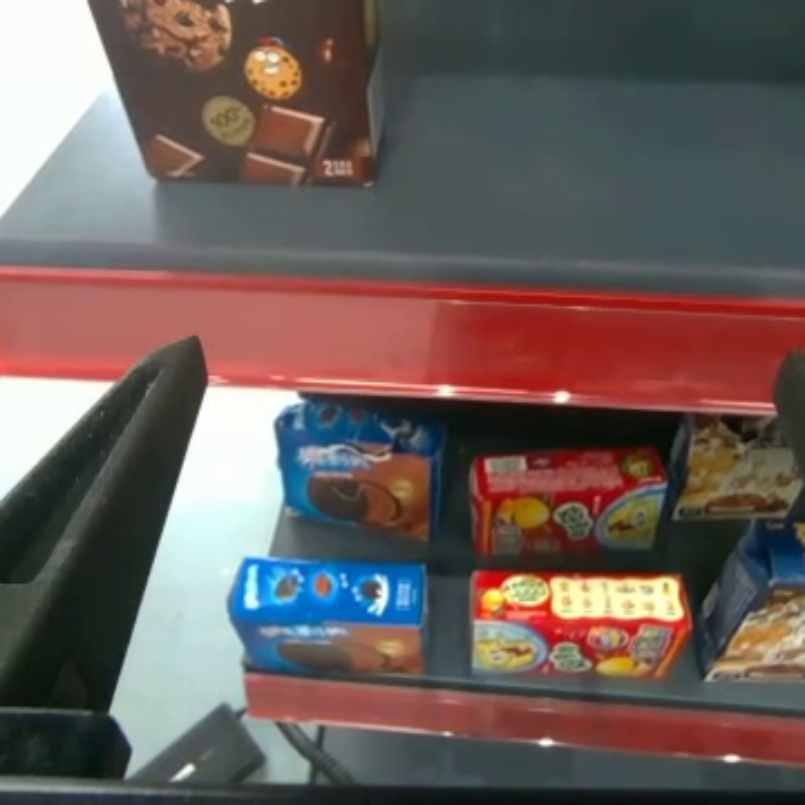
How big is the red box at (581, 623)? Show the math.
Physical span: about 14.4 cm
Endpoints: (474, 622), (689, 625)
Span in the image = sqrt((689 - 474)^2 + (625 - 622)^2) = 215 px
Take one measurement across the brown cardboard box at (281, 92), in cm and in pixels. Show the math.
Physical span: about 8.9 cm
Endpoints: (121, 92), (374, 92)
Span in the image = 374 - 121 = 253 px
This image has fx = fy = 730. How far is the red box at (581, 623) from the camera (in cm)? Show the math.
Distance = focal length * physical span / span in the image = 730 * 14.4 / 215 = 48.9 cm
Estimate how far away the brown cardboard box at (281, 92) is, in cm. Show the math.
Distance = focal length * physical span / span in the image = 730 * 8.9 / 253 = 25.7 cm
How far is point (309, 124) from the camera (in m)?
0.257
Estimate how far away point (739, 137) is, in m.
0.294
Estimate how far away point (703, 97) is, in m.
0.315
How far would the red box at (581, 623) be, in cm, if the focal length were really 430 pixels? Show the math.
Distance = focal length * physical span / span in the image = 430 * 14.4 / 215 = 28.8 cm
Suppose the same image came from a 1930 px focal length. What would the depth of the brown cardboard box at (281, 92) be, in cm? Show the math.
Distance = focal length * physical span / span in the image = 1930 * 8.9 / 253 = 67.9 cm
